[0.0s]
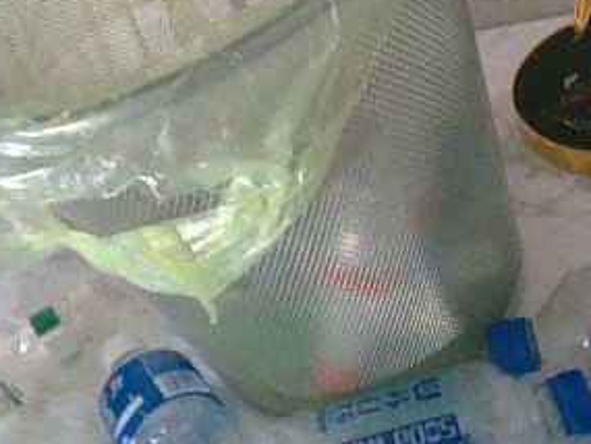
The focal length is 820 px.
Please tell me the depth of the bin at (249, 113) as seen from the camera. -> around 273 millimeters
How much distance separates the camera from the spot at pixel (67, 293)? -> around 606 millimeters
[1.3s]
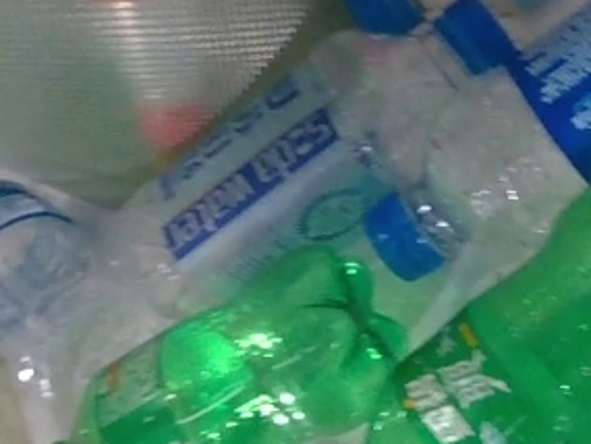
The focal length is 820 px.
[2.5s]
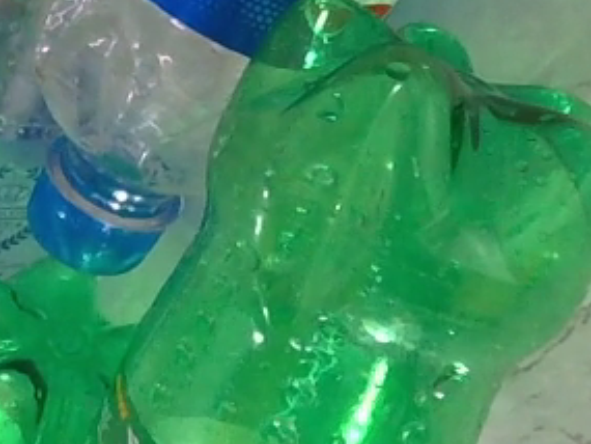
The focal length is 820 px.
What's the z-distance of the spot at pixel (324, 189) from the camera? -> around 108 millimeters
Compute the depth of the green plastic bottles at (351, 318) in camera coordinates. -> around 109 millimeters
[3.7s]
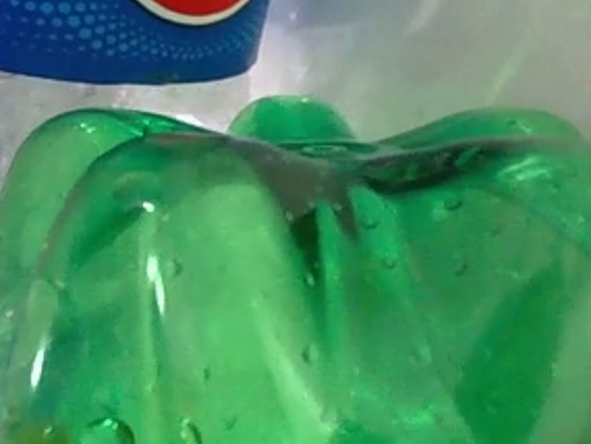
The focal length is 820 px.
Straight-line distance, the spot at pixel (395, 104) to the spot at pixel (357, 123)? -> around 6 millimeters
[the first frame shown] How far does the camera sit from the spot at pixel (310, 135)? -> around 293 millimeters
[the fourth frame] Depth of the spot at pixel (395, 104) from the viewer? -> around 104 millimeters
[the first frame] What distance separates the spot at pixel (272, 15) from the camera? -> around 265 millimeters
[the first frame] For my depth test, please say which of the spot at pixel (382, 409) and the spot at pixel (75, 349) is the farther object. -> the spot at pixel (75, 349)
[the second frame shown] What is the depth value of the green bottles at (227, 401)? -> around 269 millimeters
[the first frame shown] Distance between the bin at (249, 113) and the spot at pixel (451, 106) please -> around 123 millimeters
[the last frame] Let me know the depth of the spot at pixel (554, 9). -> around 90 millimeters
